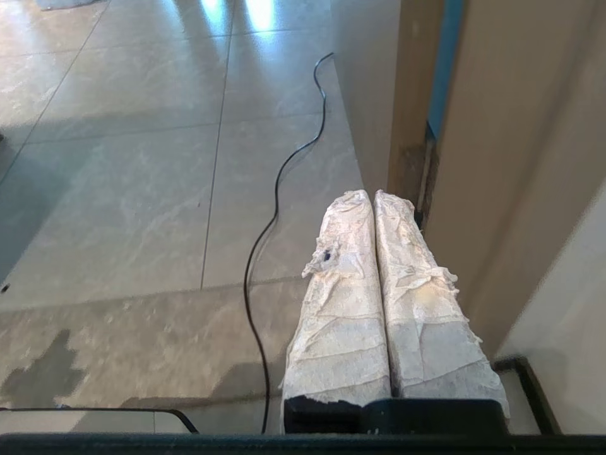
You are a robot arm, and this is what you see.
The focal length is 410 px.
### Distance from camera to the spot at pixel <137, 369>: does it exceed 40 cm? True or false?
true

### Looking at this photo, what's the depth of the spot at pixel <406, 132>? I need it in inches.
Roughly 25.2 in.

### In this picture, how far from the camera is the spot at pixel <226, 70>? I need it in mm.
The spot at pixel <226, 70> sits about 1525 mm away.

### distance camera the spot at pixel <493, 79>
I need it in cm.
Close to 40.0 cm.

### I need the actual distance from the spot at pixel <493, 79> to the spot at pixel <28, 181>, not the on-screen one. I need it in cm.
Best guess: 125.6 cm.

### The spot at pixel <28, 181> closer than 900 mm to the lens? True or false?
false

